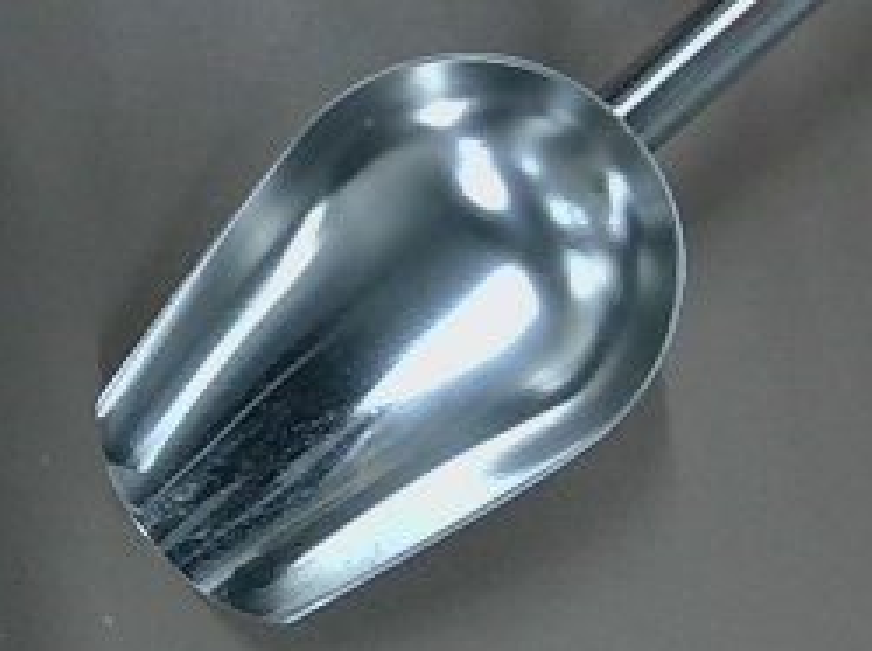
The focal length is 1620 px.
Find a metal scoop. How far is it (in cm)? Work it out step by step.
Position in the image: (436, 302)
Opposite edges: (461, 53), (663, 356)
Span in the image = √((663 - 461)² + (356 - 53)²) = 364 px
Actual span ≈ 8.1 cm
Depth = focal length · actual span / span in the image = 1620 · 8.1 / 364 = 36.0 cm
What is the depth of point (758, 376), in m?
0.396
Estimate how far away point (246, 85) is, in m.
0.410
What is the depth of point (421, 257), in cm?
37.4
